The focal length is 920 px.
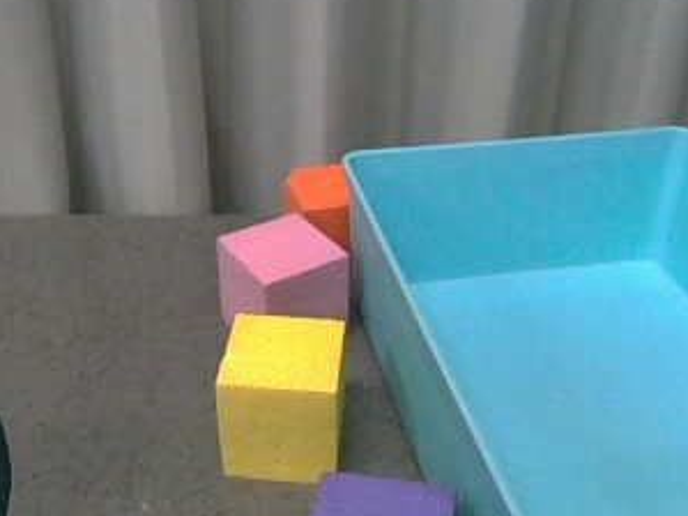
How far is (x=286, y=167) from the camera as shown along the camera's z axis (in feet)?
2.398

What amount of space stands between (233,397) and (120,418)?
0.329 ft

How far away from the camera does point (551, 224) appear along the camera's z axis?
63.3cm

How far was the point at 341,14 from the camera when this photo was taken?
2.142 feet

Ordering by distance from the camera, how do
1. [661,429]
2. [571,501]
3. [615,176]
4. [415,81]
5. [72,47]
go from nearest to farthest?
[571,501], [661,429], [615,176], [72,47], [415,81]

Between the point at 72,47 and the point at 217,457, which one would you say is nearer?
the point at 217,457

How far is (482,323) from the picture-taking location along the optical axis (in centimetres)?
59.2

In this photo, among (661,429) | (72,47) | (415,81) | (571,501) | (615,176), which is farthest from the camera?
(415,81)

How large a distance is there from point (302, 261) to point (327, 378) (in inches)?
4.34

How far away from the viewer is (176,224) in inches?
27.52

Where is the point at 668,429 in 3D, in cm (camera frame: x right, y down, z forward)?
(17.6, 9.3, 51.2)

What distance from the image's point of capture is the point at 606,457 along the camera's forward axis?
49.4 centimetres

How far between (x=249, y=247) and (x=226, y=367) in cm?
11.6

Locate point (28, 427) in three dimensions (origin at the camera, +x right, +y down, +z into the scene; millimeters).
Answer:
(-175, 94, 501)

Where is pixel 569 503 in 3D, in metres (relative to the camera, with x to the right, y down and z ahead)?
(0.111, 0.121, 0.464)

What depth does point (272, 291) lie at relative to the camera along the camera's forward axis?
521 millimetres

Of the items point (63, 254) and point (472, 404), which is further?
point (63, 254)

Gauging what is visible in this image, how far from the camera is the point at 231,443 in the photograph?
46.2 cm

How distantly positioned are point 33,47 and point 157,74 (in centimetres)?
9.1

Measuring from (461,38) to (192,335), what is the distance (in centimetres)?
29.6

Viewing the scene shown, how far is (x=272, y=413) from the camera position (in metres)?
0.447

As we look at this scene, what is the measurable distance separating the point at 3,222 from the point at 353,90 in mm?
288

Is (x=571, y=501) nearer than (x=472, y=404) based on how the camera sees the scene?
Yes
